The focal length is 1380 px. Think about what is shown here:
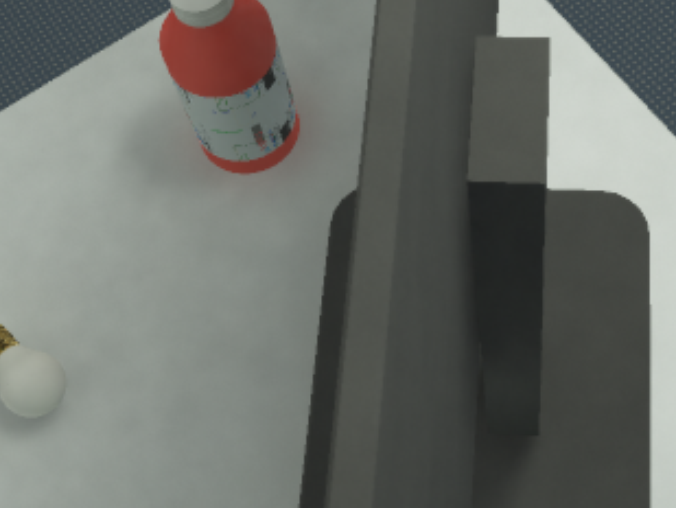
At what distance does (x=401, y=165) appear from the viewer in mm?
258

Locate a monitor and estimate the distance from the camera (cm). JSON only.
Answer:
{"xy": [403, 272], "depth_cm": 26.9}

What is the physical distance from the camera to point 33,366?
2.303 feet

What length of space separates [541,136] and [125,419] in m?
0.350

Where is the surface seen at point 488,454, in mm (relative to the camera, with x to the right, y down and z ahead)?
(74, 98, 677)

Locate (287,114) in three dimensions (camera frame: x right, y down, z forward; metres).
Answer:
(-0.027, -0.075, 0.747)

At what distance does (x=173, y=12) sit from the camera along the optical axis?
677 millimetres

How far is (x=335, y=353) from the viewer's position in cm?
70.9

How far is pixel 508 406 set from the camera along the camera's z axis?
25.18 inches

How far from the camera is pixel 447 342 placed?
39.5 cm

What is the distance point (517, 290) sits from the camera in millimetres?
514

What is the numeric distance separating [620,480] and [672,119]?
1.067 meters

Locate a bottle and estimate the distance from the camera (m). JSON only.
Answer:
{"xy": [228, 71], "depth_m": 0.680}

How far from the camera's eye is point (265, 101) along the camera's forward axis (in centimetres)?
71.5

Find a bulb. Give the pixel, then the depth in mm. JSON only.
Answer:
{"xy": [22, 373], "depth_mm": 700}
